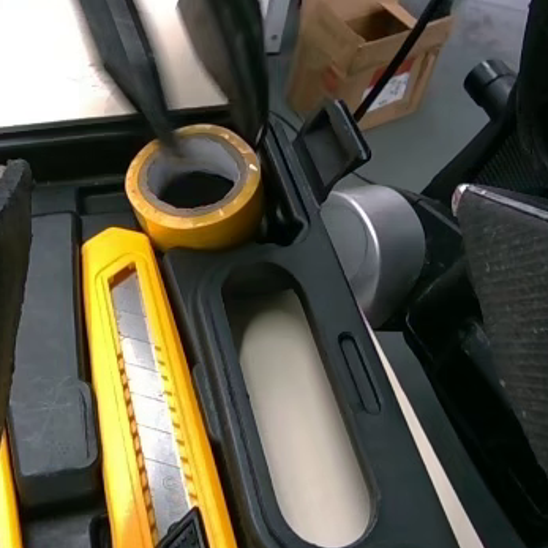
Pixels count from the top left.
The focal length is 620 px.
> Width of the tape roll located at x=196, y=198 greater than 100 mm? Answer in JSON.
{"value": false}
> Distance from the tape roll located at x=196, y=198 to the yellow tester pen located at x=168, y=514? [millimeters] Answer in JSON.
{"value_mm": 113}
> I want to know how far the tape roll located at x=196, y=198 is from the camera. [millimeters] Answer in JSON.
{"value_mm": 236}
